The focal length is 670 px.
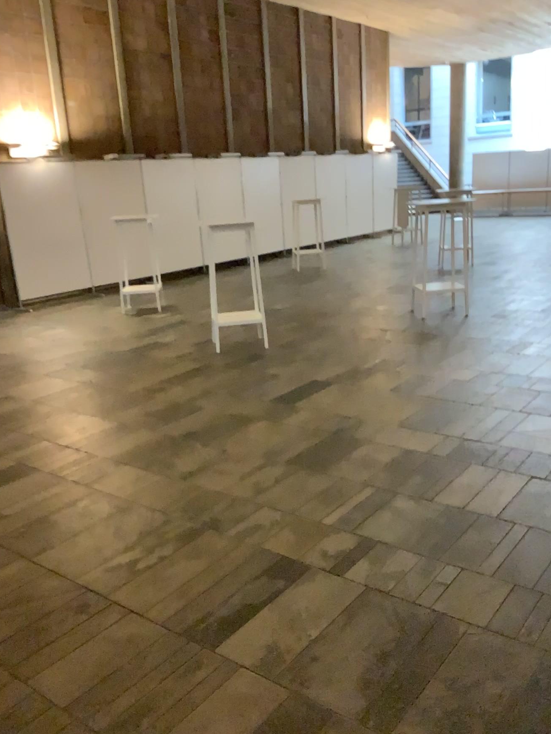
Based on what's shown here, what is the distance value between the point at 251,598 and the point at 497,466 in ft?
5.20

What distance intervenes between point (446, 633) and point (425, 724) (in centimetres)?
41

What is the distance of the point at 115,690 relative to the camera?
208 cm

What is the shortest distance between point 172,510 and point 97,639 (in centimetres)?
93

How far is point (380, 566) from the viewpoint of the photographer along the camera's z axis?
8.68ft

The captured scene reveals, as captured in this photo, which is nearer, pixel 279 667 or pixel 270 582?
pixel 279 667

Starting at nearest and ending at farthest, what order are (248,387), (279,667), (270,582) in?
(279,667)
(270,582)
(248,387)

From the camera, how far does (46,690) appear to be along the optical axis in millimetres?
2092

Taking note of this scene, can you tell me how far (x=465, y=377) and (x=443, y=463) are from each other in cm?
141

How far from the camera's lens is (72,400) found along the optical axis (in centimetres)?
491

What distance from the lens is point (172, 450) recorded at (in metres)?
3.90

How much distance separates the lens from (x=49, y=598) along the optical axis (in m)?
2.56

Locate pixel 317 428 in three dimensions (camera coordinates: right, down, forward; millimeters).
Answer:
(256, 374, 4086)

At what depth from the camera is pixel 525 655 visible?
2.12 meters

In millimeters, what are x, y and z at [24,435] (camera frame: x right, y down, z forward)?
(-1613, 437, 4317)

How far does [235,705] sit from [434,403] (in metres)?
2.75

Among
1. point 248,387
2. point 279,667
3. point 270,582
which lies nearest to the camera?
point 279,667

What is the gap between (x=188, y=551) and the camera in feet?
9.33

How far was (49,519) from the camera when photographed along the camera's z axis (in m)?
3.19

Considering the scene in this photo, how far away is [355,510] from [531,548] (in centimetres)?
77

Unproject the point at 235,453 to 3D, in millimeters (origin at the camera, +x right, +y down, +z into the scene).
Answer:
(-224, 490, 3797)
